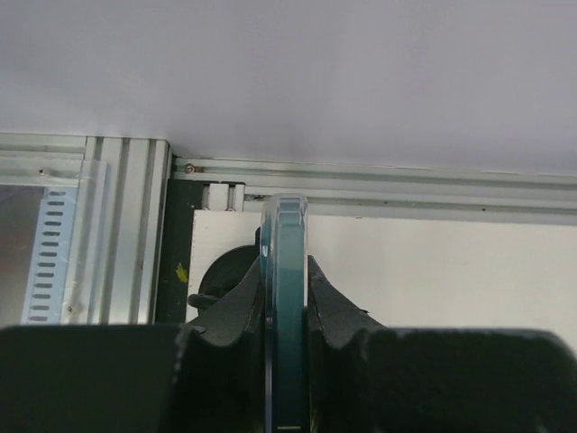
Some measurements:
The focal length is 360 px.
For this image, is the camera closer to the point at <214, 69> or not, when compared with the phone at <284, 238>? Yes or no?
No
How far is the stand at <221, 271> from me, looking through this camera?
About 36.2 cm
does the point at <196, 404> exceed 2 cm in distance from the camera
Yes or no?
Yes
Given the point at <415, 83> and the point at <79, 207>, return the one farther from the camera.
The point at <79, 207>
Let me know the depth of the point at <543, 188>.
About 43.8 cm
